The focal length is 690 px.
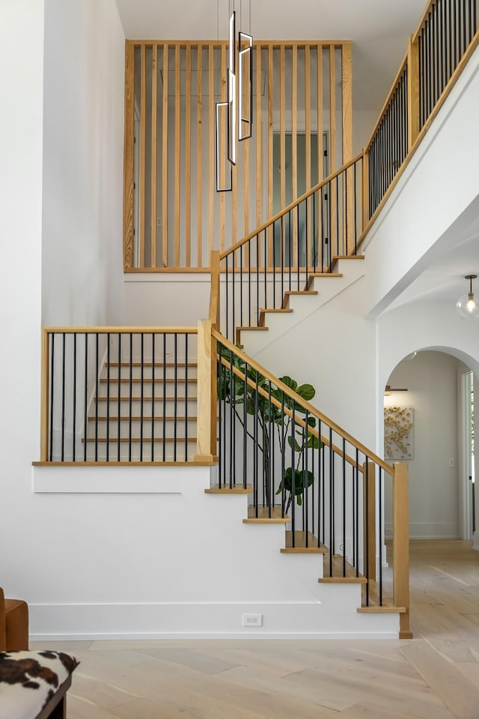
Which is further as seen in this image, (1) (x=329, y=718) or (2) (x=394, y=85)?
(2) (x=394, y=85)

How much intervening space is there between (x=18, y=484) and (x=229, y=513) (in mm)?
1416

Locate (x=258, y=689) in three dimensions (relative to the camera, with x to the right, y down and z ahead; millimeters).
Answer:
(102, 1757, 3656)

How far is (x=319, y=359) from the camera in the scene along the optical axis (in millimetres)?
7062

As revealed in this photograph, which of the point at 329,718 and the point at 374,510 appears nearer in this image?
the point at 329,718

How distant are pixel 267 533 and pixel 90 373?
230cm

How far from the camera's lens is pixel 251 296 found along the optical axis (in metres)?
7.73

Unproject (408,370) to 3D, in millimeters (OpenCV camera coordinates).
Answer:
(2417, 155, 9828)

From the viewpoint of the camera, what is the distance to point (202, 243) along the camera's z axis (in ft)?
28.9

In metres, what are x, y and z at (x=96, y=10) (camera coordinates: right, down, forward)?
(-1.30, -3.15, 6.21)

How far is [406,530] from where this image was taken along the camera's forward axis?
4676mm

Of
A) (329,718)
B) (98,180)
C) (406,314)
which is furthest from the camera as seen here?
(406,314)

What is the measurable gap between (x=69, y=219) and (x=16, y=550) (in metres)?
2.47

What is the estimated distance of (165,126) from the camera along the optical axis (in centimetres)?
771

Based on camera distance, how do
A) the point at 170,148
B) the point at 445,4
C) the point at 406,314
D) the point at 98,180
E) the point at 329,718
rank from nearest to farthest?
1. the point at 329,718
2. the point at 445,4
3. the point at 98,180
4. the point at 406,314
5. the point at 170,148

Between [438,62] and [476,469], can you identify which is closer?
[438,62]

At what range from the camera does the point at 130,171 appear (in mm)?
7703

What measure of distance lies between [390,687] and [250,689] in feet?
2.47

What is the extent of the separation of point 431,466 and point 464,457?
18.5 inches

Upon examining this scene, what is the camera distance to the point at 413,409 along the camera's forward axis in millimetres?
9758

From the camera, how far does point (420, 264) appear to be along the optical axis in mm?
4715

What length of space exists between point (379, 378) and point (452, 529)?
361 cm

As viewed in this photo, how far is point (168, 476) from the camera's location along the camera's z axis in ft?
15.0
